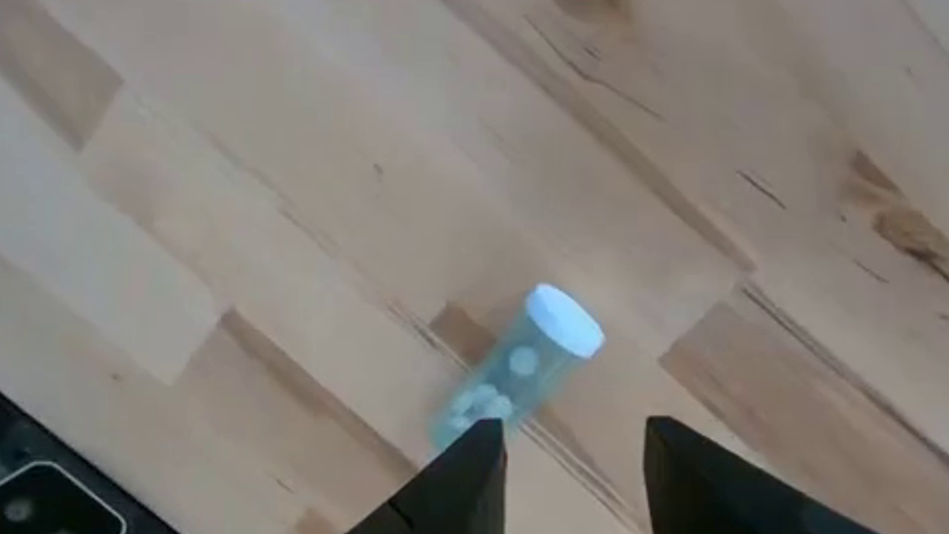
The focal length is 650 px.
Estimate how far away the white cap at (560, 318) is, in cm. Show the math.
True size ≈ 2.8 cm
Endpoints: (533, 291), (594, 352)
Apparent size = √((594 − 533)² + (352 − 291)²) = 86 px
Depth = focal length × true size / apparent size = 650 × 2.8 / 86 = 21.2 cm
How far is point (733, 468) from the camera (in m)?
0.08
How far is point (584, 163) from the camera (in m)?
0.20
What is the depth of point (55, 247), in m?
0.23
